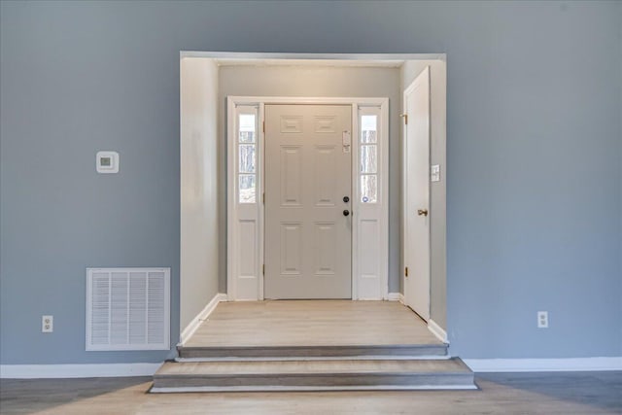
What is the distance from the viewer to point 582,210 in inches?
114

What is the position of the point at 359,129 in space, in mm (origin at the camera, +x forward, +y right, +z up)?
(4320, 501, 809)

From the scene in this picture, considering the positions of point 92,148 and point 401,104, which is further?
point 401,104

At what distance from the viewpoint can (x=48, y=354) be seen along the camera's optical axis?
110 inches

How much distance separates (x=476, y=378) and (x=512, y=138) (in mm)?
1653

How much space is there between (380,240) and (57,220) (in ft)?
9.46

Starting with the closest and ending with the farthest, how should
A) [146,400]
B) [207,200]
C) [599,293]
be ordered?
[146,400], [599,293], [207,200]

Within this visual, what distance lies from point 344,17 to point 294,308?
2.53m

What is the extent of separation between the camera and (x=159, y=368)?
8.79 feet

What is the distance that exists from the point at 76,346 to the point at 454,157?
288 cm

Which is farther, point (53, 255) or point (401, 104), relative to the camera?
point (401, 104)

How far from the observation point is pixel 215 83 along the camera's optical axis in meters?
4.12

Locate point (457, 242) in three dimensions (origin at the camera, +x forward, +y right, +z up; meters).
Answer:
(2.88, 1.01, -0.24)

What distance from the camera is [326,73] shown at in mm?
4297

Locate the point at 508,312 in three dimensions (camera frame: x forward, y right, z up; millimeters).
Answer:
(2879, 1371, -728)

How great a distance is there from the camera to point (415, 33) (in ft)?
9.36

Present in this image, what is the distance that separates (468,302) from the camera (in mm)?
2879

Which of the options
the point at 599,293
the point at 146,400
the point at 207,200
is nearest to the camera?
the point at 146,400

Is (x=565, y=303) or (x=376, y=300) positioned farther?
(x=376, y=300)

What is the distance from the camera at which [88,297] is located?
2795mm

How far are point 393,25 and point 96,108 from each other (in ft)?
6.86

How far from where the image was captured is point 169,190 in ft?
9.25

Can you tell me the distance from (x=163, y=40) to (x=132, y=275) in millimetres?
1604
